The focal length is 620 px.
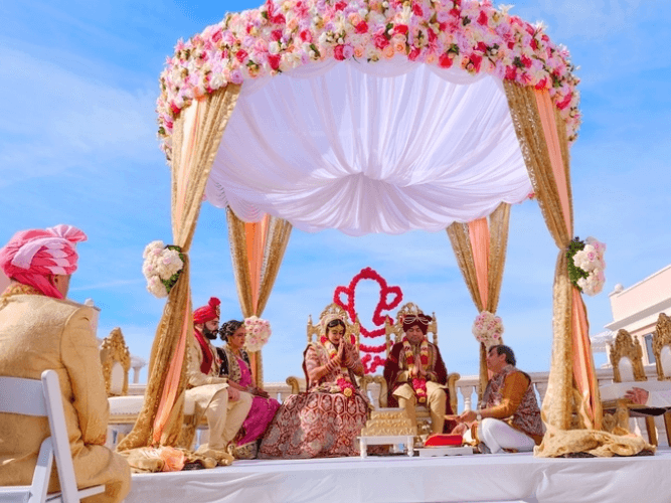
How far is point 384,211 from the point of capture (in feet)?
23.9

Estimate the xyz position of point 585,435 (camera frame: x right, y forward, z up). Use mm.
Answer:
(1717, 4216, -1258)

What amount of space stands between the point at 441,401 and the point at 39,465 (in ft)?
15.0

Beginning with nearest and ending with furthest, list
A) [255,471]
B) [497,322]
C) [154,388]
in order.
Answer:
[255,471] → [154,388] → [497,322]

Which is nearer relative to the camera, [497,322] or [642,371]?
[642,371]

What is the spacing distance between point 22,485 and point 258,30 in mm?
3819

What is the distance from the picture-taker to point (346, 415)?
5.31m

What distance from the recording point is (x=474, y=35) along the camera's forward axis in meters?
4.80

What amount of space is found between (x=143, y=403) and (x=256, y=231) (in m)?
3.40

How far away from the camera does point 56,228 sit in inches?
94.7

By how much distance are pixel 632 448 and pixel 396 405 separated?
8.31ft

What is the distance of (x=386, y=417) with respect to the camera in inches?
199

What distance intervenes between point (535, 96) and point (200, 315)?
11.0 ft

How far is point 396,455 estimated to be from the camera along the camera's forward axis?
5418 mm

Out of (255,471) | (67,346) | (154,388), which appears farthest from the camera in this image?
(154,388)

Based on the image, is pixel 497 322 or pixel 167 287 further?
pixel 497 322

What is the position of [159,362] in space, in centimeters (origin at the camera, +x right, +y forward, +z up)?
(-130, 463, -82)

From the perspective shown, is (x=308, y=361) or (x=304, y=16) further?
(x=308, y=361)

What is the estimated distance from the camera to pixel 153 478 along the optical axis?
373cm

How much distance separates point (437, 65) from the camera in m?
4.78

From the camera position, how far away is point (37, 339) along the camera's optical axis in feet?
6.61

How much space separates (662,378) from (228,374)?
4.18m

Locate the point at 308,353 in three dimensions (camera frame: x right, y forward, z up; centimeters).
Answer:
(-25, 573, -94)
